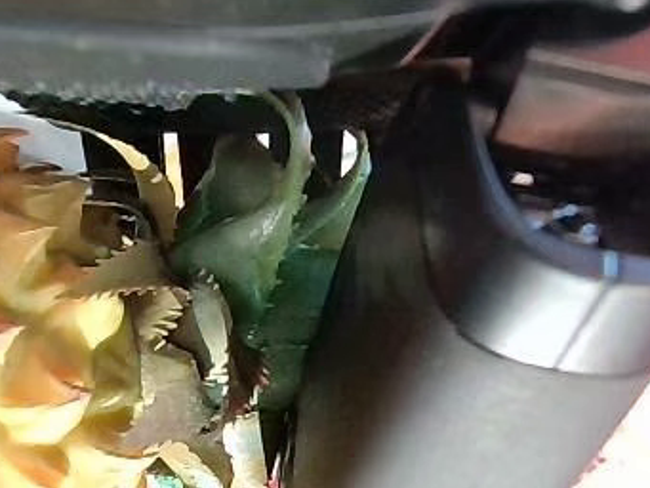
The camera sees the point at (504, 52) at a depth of 6 centimetres.
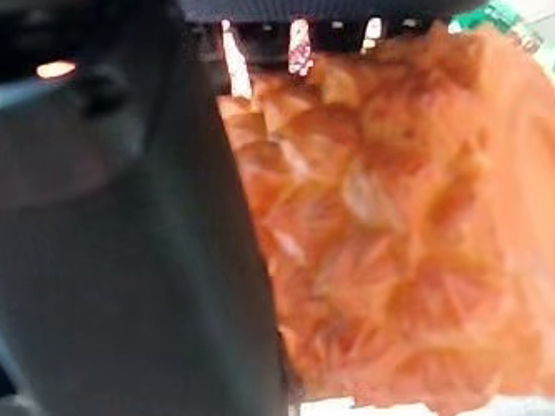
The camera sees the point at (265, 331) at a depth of 8 centimetres.
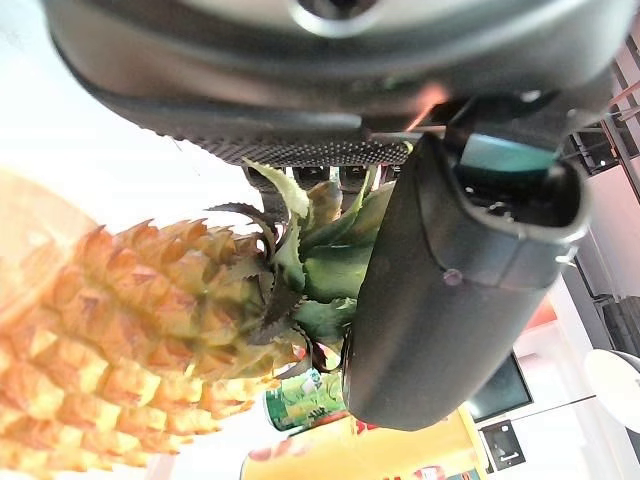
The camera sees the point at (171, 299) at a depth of 9 centimetres.
